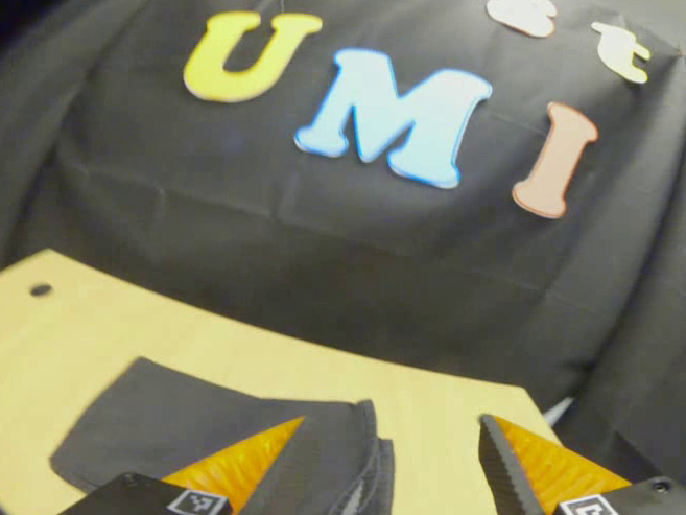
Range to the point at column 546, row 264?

74.4cm

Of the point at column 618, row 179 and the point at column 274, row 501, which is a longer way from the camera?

The point at column 618, row 179

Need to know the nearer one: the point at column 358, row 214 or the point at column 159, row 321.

The point at column 159, row 321

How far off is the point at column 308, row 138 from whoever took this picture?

73.3cm

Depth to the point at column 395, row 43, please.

65.6cm

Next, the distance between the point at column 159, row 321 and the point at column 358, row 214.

50.6cm

